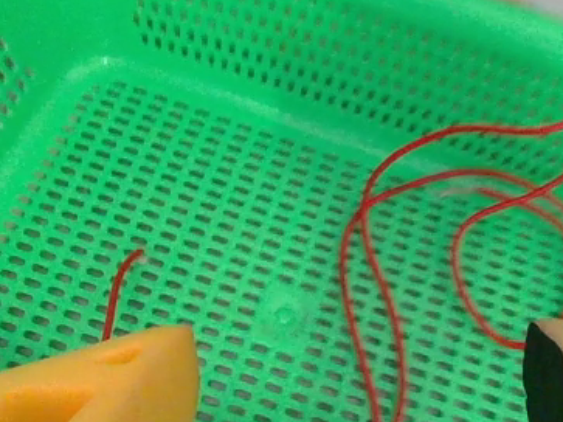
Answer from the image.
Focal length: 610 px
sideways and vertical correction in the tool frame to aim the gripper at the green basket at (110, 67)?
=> Left by 12.8 centimeters; down by 3.8 centimeters.
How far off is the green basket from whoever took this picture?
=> 31.8 centimeters.
